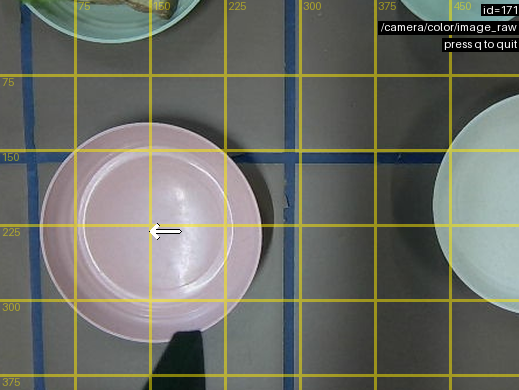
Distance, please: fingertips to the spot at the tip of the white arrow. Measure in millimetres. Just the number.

397

